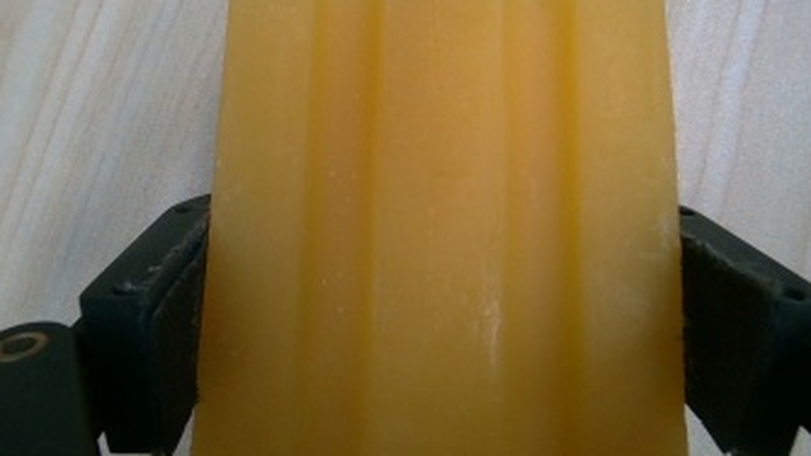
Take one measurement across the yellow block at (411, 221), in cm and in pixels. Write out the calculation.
Real span ~ 6.4 cm
Opposite edges: (214, 221), (676, 221)
Span in pixels = 676 - 214 = 462 px
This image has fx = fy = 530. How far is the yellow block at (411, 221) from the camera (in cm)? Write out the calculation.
Distance = focal length * real span / span in pixels = 530 * 6.4 / 462 = 7.3 cm
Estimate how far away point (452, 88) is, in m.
0.09
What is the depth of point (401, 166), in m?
0.08
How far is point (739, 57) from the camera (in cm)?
11.1
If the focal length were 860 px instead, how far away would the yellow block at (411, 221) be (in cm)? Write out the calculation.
Distance = focal length * real span / span in pixels = 860 * 6.4 / 462 = 11.9 cm
